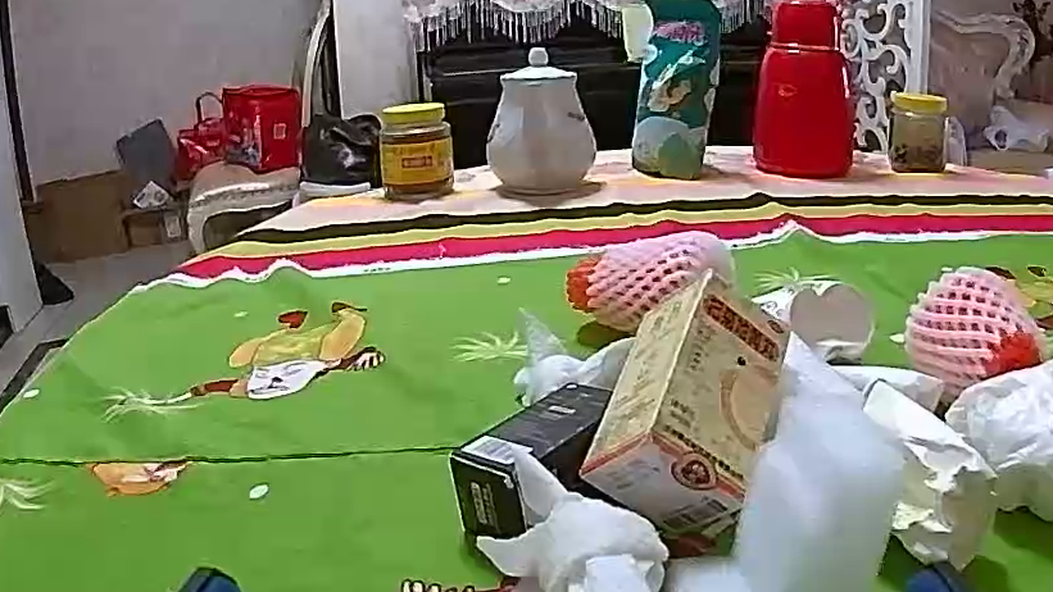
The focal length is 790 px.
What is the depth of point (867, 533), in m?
0.24
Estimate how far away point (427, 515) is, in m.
0.35
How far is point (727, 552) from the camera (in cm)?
31.3
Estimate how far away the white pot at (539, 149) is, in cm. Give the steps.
Actual span ≈ 11.3 cm
Edges: (491, 129), (590, 129)
Span in the image = 590 − 491 = 99 px
Depth = focal length × actual span / span in the image = 790 × 11.3 / 99 = 90.2 cm
